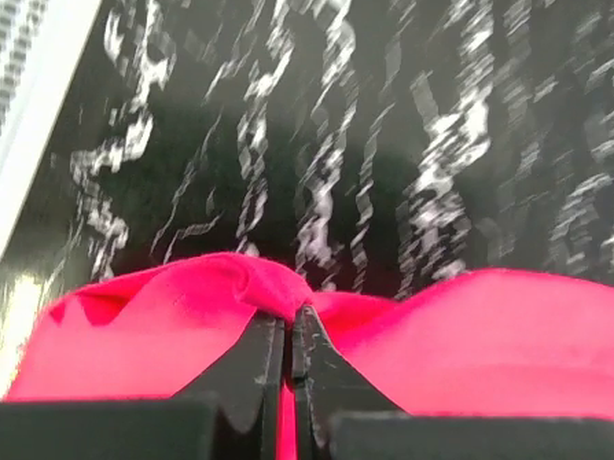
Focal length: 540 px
The point at column 76, row 46 closer than the point at column 256, row 35? Write 1 for yes and 0 for no. -> 1
Checking: how far is the point at column 379, row 47 from my camera right now, in inches? -> 17.9
Which of the two, the point at column 504, row 170 or the point at column 3, row 376, is further from the camera? -> point at column 504, row 170
What's the camera depth reading for the point at column 346, row 209, in inches? -> 17.4
How far away does the point at column 272, row 247 sit from the point where this was shot, in inches? -> 16.7
Give the 3D distance separating the point at column 272, row 247 and the point at column 256, row 35. Report lengths in inches. -> 6.6
